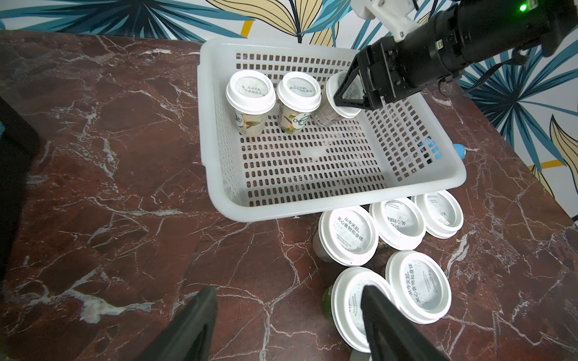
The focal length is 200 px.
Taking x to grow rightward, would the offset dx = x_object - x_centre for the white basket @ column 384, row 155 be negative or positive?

positive

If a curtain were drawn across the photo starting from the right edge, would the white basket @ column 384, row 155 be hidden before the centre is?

yes

